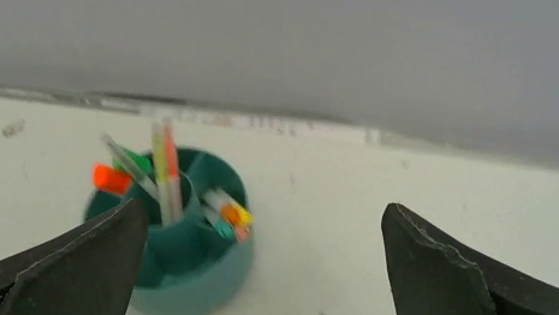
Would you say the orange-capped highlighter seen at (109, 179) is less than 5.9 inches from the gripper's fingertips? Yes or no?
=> No.
